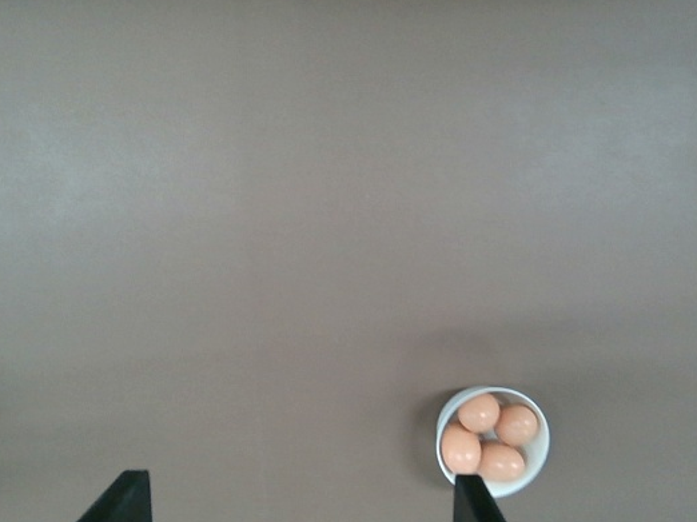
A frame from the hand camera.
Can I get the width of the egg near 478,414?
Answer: 4.3 cm
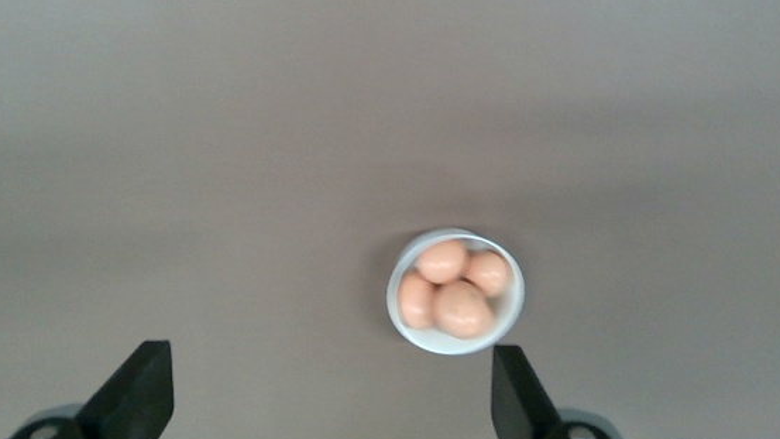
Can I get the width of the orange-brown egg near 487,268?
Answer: 4.2 cm
